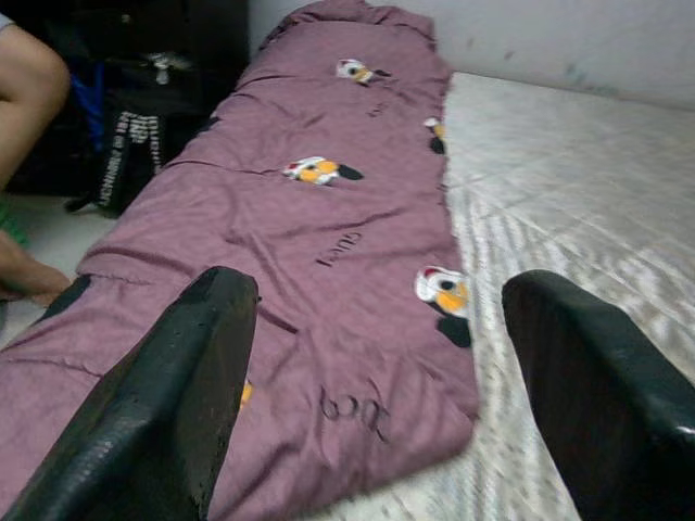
Q1. Which is the more faraway one, the point at [627, 275] or the point at [658, 197]?
A1. point at [658, 197]

Q2. What distance is the point at [366, 152] from the camera at, in mm?
A2. 845

Q3. Is the gap between the camera and the point at [166, 85] smaller than 600 mm? True or false?
A3. False.

